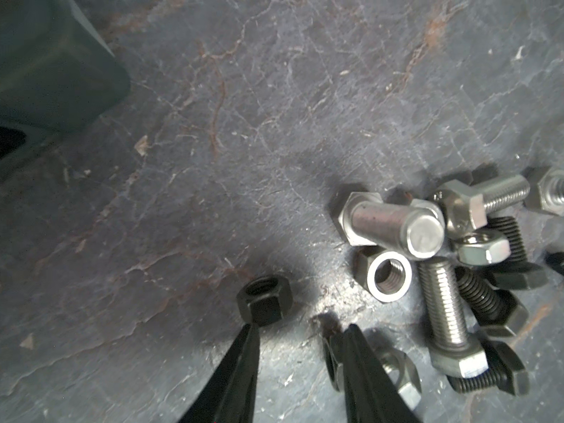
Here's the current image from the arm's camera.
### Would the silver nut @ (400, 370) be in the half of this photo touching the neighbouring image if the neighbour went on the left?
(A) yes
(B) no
(B) no

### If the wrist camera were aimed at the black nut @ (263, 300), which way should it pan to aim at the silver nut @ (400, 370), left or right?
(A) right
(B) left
(A) right

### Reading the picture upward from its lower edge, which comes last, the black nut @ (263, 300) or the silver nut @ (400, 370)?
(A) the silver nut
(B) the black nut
(B) the black nut

